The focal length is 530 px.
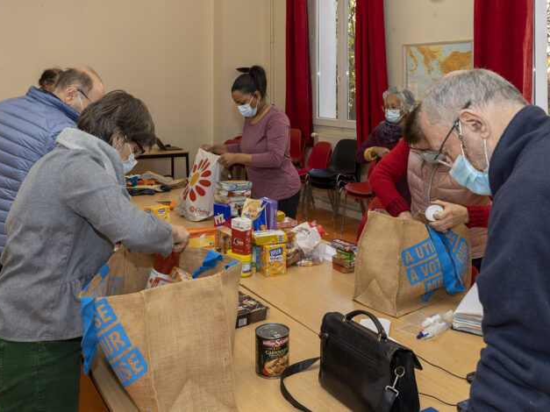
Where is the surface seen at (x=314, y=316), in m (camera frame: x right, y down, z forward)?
(0.14, 0.38, 1.81)

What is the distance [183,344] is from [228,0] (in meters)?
6.44

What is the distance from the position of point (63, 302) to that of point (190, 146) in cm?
592

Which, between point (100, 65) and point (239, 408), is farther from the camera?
point (100, 65)

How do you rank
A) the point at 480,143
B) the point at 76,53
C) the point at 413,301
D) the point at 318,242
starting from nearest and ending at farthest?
the point at 480,143 → the point at 413,301 → the point at 318,242 → the point at 76,53

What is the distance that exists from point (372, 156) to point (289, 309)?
10.4 feet

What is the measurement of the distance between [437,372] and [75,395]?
1017 mm

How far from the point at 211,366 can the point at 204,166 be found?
1.98m

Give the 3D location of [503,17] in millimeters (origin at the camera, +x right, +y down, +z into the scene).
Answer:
(1795, -1481, 4100)

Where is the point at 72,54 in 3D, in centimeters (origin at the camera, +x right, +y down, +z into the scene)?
(-240, -179, 626)

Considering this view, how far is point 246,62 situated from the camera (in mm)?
7165

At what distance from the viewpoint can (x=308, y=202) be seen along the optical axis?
583 cm

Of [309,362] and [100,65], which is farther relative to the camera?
[100,65]

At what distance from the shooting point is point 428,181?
226 centimetres

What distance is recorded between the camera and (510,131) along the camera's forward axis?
973 mm

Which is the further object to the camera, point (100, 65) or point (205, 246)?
point (100, 65)

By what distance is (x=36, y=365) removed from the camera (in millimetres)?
1414

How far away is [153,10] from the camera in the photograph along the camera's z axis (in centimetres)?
665

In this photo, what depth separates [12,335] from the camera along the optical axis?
4.58 ft

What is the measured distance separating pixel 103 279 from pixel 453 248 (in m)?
1.18

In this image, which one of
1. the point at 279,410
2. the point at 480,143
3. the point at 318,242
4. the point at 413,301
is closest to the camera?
the point at 480,143

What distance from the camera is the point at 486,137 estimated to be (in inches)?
41.9

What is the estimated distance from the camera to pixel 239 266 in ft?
4.50
